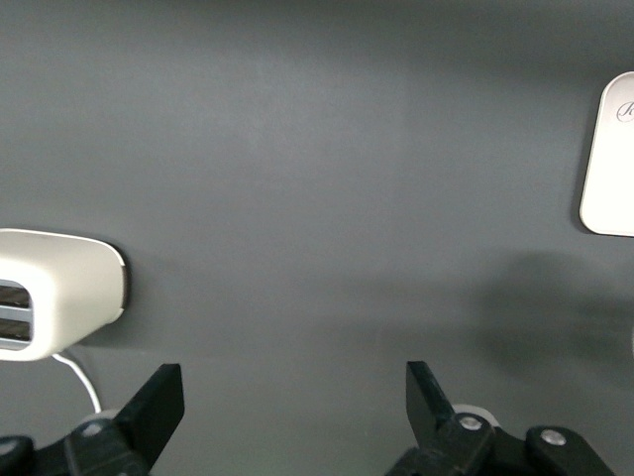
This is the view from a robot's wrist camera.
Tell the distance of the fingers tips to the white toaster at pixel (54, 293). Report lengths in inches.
16.4

